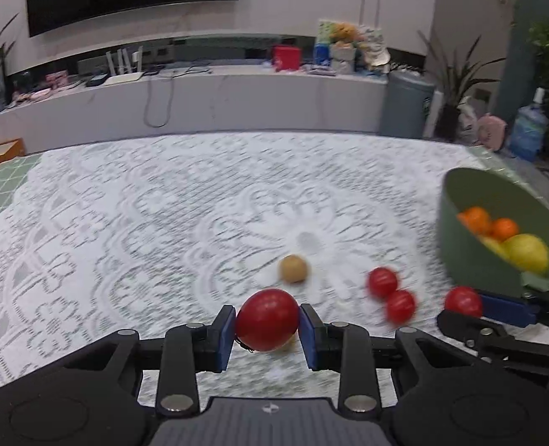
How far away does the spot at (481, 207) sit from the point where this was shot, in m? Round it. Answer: 0.35
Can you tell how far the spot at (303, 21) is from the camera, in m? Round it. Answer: 1.48
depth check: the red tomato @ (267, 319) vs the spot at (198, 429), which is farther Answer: red tomato @ (267, 319)
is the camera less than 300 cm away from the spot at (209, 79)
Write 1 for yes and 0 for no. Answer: 1
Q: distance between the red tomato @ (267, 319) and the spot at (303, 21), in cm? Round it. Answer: 178
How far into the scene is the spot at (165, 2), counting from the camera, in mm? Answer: 1222
